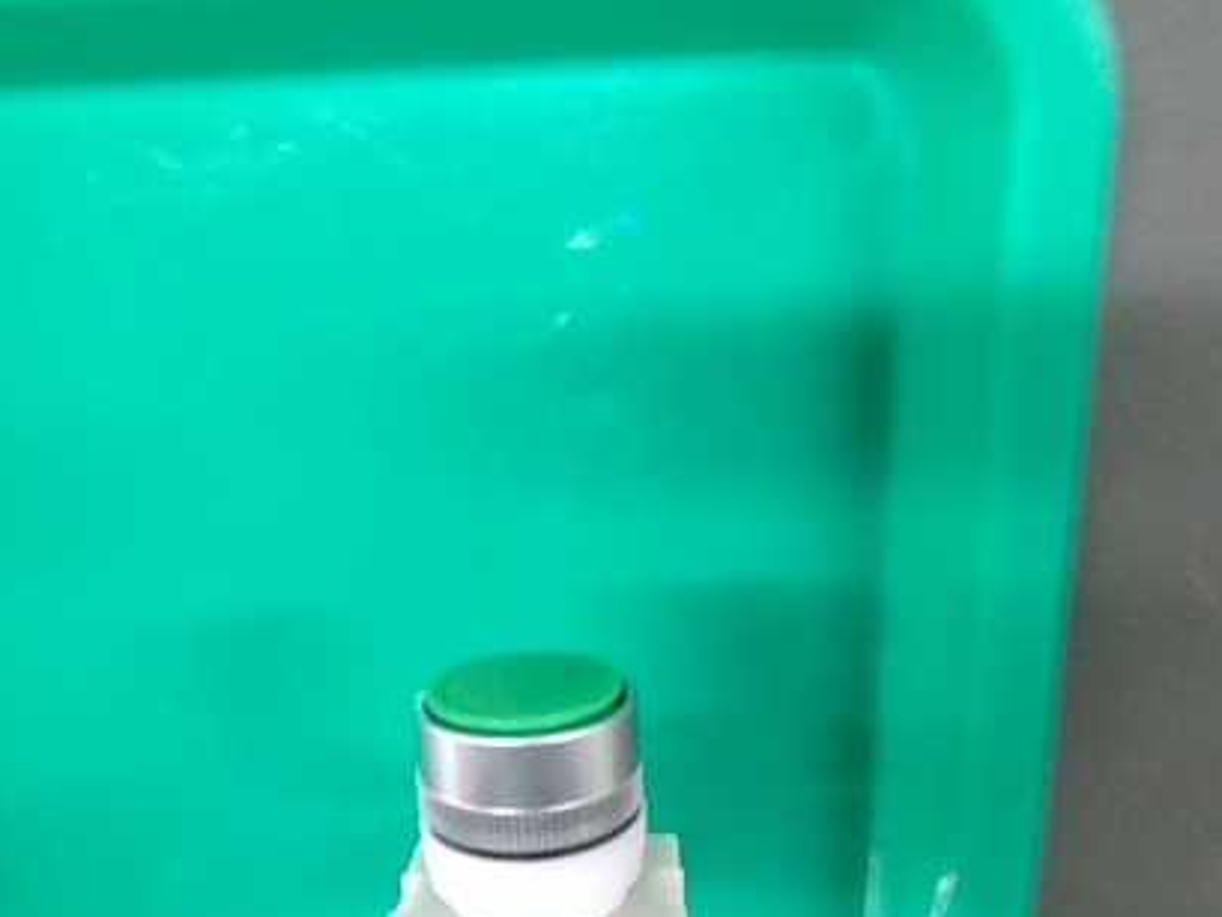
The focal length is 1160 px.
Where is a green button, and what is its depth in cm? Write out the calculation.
Position in the image: (524, 694)
Edge pixels: (425, 695), (622, 695)
Size in the image = 622 − 425 = 197 px
Actual size ≈ 2.6 cm
Distance from the camera = focal length × actual size ÷ size in the image = 1160 × 2.6 ÷ 197 = 15.3 cm
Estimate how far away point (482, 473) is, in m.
0.217
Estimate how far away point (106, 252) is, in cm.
20.4
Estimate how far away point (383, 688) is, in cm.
23.4
